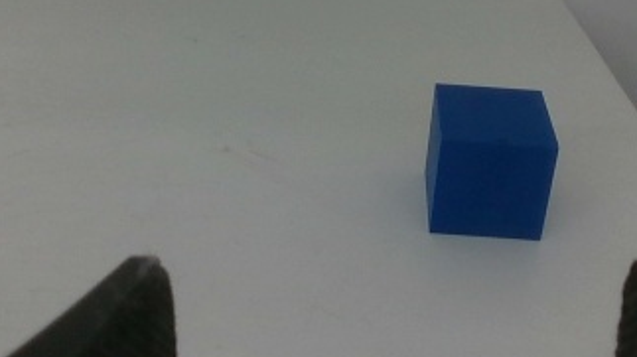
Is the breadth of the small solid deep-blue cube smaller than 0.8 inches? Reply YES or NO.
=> NO.
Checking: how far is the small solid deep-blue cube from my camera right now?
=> 14.6 inches.
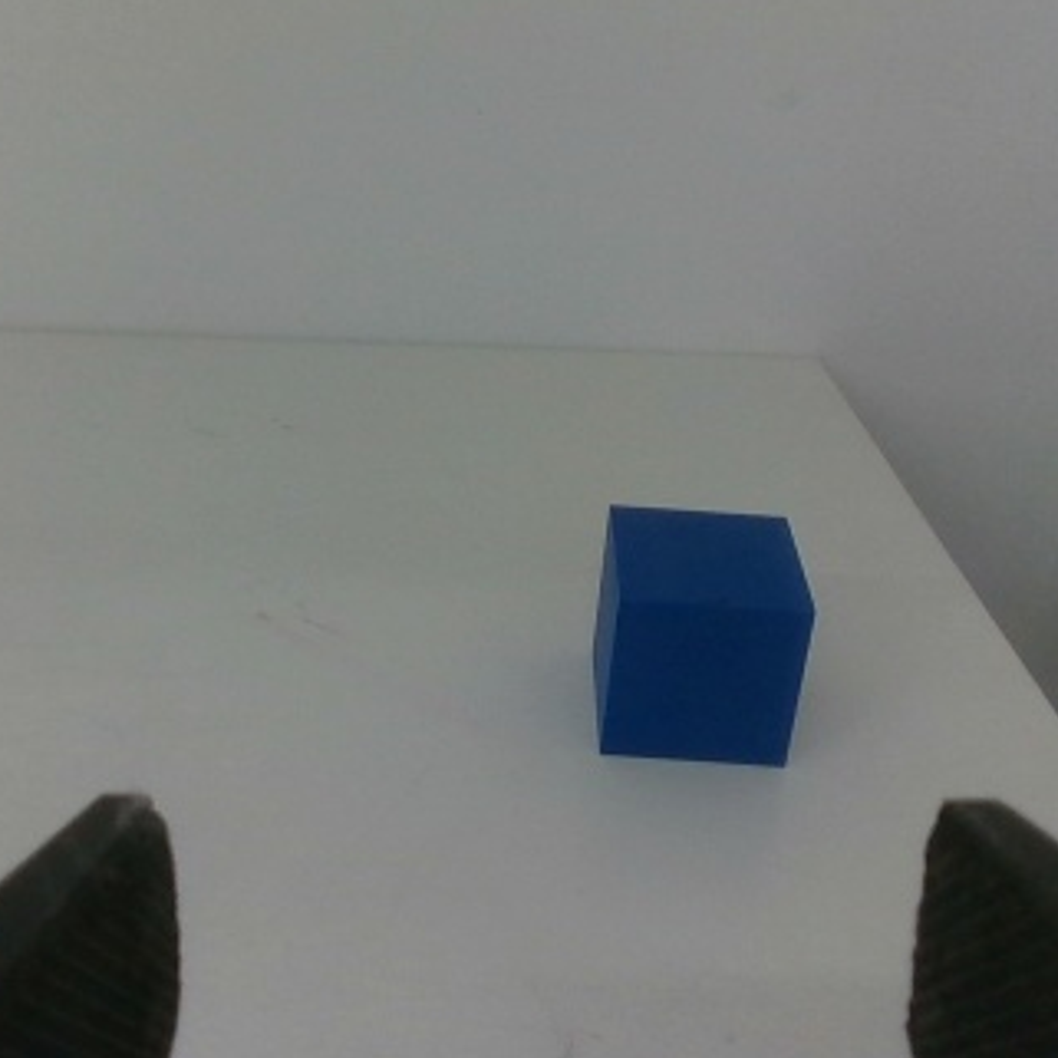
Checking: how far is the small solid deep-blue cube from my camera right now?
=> 14.5 inches.
